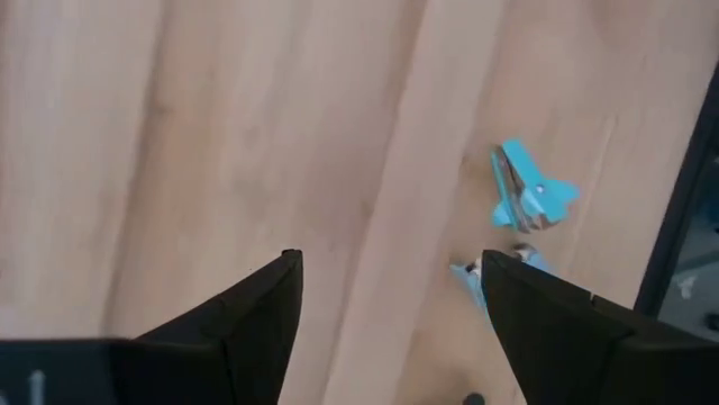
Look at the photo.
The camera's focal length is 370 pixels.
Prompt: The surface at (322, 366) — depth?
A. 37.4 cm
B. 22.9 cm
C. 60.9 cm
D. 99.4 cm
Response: B. 22.9 cm

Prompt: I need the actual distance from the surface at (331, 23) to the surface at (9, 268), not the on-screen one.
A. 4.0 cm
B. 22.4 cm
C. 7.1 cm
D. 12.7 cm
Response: B. 22.4 cm

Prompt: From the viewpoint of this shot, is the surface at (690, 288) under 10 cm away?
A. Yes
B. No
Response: B. No

